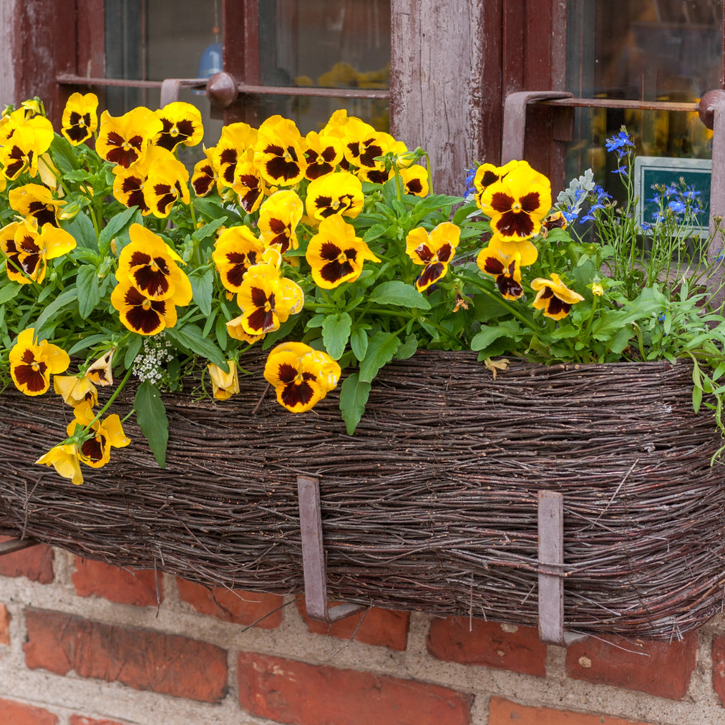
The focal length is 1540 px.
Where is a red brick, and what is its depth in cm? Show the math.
Position in the image: (125, 655)
Opposite edges: (28, 634), (225, 678)
Size in the image = √((225 − 28)² + (678 − 634)²) = 202 px
Actual size ≈ 24.5 cm
Depth = focal length × actual size ÷ size in the image = 1540 × 24.5 ÷ 202 = 186.8 cm
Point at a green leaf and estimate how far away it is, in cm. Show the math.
Position in the image: (152, 419)
Opposite edges: (144, 381), (162, 467)
Size in the image = √((162 − 144)² + (467 − 381)²) = 88 px
Actual size ≈ 8.1 cm
Depth = focal length × actual size ÷ size in the image = 1540 × 8.1 ÷ 88 = 141.8 cm
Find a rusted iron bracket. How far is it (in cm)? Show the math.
Position in the image: (552, 570)
Opposite edges: (550, 492), (553, 643)
Size in the image = √((553 − 550)² + (643 − 492)²) = 151 px
Actual size ≈ 12.8 cm
Depth = focal length × actual size ÷ size in the image = 1540 × 12.8 ÷ 151 = 130.5 cm
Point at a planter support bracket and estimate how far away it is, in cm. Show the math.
Position in the image: (317, 557)
Opposite edges: (302, 476), (328, 622)
Size in the image = √((328 − 302)² + (622 − 476)²) = 148 px
Actual size ≈ 13.4 cm
Depth = focal length × actual size ÷ size in the image = 1540 × 13.4 ÷ 148 = 139.4 cm
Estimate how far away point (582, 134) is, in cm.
159.4
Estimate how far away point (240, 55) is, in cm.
172.3
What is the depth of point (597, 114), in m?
1.583
